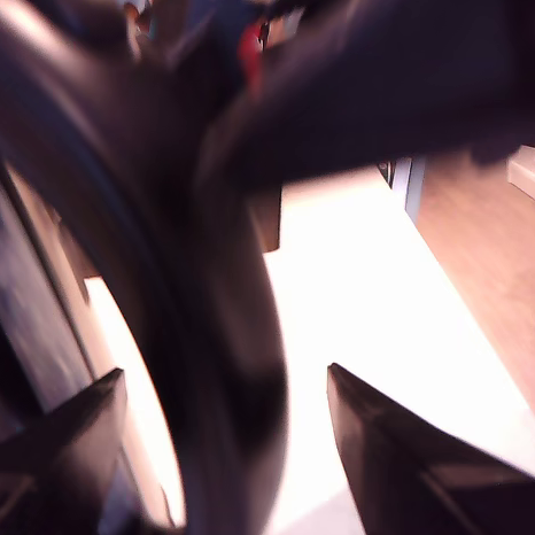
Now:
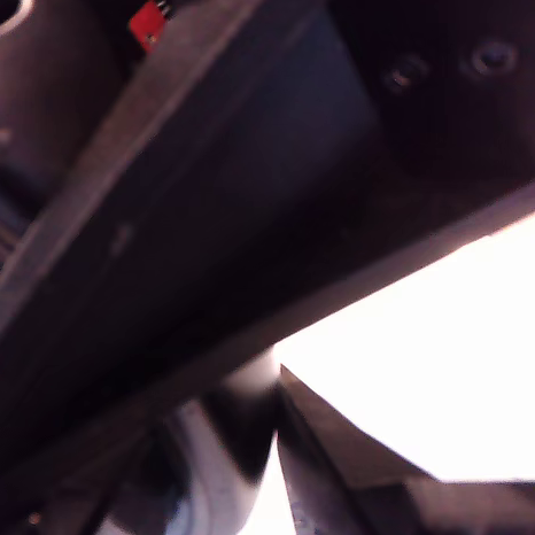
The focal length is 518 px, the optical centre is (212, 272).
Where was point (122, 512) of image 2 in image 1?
on the gripper
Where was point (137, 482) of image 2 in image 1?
on the gripper
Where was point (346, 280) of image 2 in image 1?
moved
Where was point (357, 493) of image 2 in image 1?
on the gripper
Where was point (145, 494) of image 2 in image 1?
on the gripper
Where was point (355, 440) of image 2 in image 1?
on the gripper
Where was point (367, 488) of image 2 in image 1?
on the gripper
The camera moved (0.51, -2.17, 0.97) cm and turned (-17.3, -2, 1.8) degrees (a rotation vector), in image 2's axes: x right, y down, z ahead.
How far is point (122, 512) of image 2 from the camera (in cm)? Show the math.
Same point in image 1: it moves with the camera, so can't triangulate
Depth by eye ~ 8.3 cm
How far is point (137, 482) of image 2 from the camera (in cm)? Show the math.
Same point in image 1: it moves with the camera, so can't triangulate
Depth by eye ~ 9.0 cm
